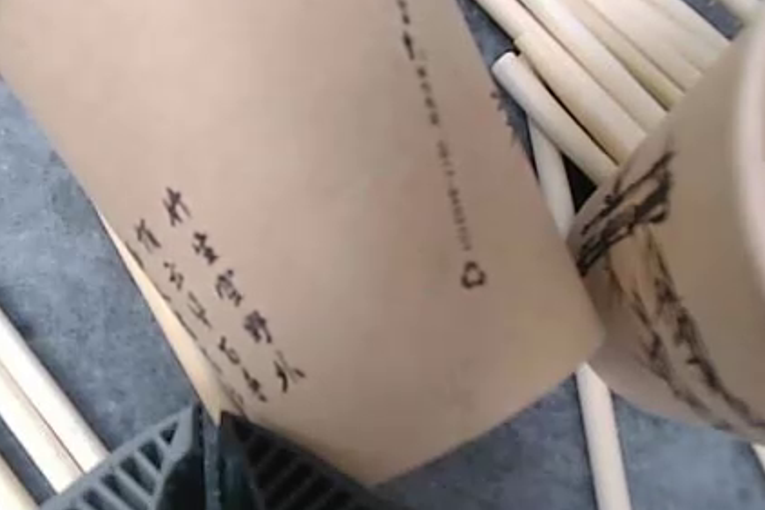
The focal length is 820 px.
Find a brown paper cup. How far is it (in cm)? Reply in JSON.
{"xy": [238, 46], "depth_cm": 10.1}
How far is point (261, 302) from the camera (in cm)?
10.9
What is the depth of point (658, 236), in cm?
9.5
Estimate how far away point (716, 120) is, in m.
0.079
